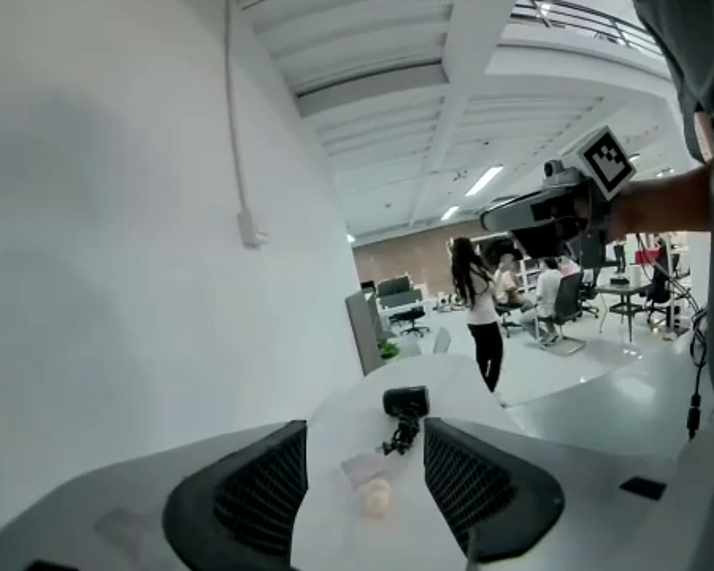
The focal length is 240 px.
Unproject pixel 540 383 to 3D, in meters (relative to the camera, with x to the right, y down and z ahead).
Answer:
(1.924, 0.991, 2.029)

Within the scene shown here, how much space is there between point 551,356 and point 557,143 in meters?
2.907

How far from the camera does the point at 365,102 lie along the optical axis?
1.591m

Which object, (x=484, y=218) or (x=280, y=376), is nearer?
(x=484, y=218)

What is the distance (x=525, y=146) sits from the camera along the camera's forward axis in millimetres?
2716

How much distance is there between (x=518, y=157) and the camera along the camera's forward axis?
3.065 m

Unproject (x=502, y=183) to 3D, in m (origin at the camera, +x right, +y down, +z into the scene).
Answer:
(2.750, -1.997, 4.047)

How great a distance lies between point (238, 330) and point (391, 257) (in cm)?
430.2

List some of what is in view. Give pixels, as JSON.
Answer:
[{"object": "little black hair dryer", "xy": [405, 405]}]

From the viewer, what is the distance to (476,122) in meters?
2.150

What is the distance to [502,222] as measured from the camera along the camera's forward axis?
280 millimetres

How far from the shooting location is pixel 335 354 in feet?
3.988

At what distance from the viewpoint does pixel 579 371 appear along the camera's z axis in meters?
1.921

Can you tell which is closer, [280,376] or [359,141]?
[280,376]

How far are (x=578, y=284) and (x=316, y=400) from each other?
319.8cm

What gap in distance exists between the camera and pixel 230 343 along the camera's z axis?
0.483 meters

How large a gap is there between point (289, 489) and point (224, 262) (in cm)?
55.5
